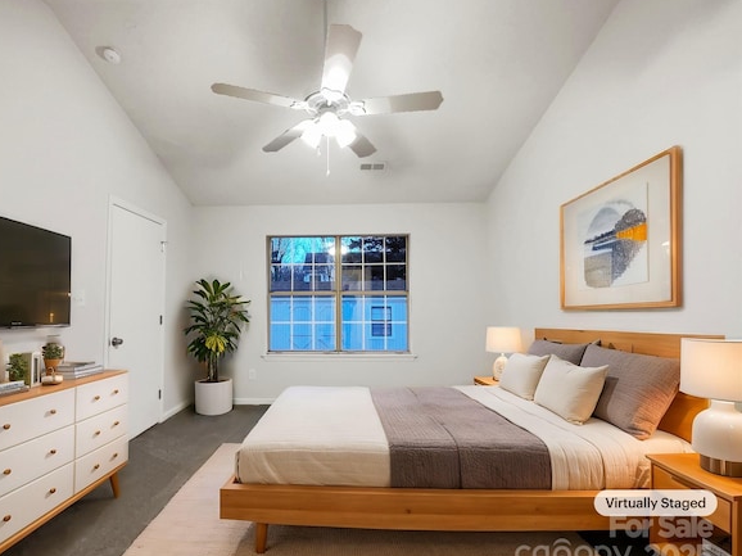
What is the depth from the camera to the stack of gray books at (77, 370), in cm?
244.4
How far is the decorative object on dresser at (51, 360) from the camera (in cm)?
243.2
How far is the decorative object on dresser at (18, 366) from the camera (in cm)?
215.8
